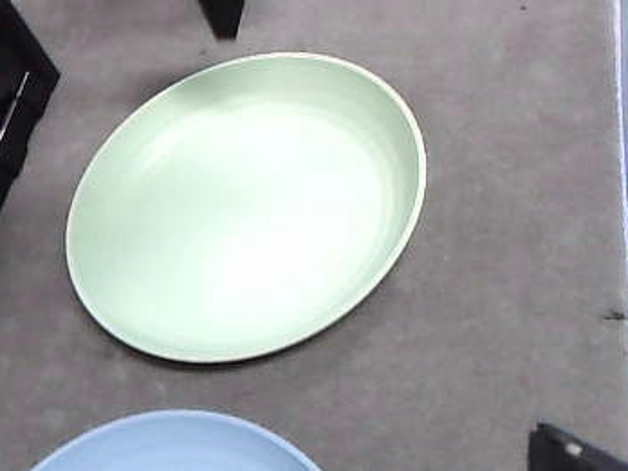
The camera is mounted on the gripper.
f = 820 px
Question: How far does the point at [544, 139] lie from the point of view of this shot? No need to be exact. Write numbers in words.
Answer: four hundred thirty-four millimetres

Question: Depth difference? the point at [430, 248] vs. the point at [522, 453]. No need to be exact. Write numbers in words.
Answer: sixty-eight millimetres

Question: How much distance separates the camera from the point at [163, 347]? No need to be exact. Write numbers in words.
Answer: four hundred seven millimetres

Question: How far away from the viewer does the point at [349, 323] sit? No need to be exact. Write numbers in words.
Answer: four hundred one millimetres

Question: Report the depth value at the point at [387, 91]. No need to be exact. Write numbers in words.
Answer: four hundred fifty-eight millimetres

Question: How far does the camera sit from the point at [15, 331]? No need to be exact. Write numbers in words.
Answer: four hundred fifty-two millimetres

